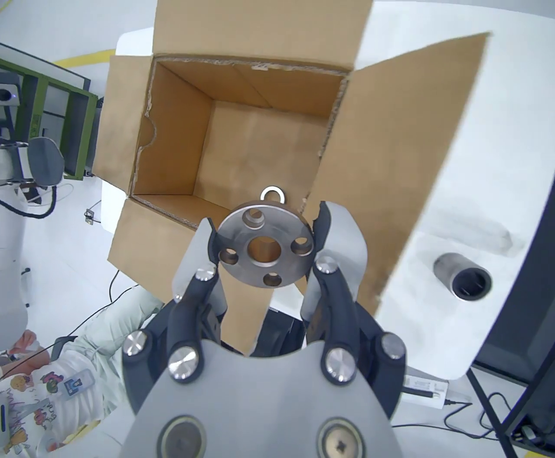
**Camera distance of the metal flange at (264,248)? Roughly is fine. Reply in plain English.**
Depth: 5 inches.

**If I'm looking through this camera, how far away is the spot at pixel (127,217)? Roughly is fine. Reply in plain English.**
14 inches or so.

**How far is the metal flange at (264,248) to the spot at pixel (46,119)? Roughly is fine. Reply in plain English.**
They're about 83 inches apart.

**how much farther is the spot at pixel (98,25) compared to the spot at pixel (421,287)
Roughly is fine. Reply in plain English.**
By about 47 inches.

